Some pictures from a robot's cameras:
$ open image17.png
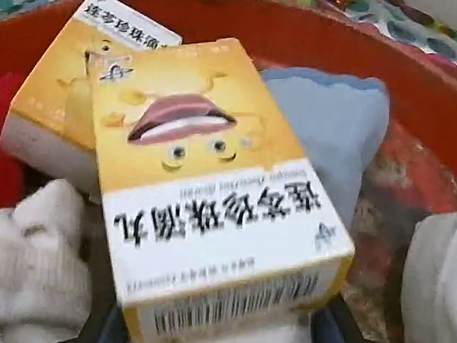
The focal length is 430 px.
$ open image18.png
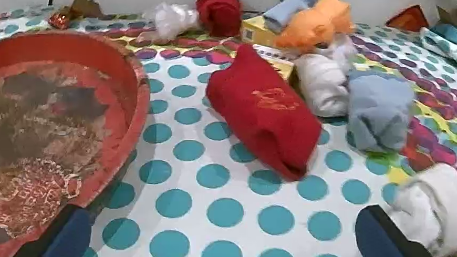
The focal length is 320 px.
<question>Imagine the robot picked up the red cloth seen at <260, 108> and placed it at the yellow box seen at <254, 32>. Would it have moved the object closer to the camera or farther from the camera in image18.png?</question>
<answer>Farther</answer>
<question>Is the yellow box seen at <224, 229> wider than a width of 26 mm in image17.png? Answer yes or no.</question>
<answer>Yes</answer>
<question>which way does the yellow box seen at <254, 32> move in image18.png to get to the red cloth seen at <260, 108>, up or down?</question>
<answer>Down</answer>
